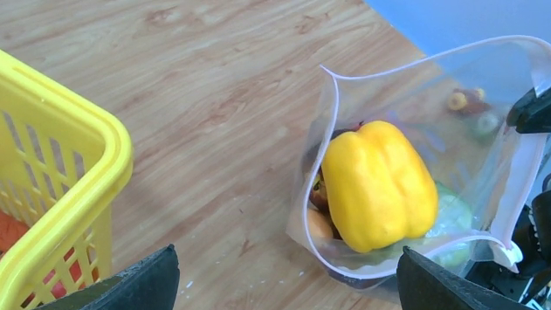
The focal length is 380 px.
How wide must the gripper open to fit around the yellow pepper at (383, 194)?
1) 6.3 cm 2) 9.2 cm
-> 1
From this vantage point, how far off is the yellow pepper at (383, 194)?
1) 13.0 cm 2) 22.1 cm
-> 2
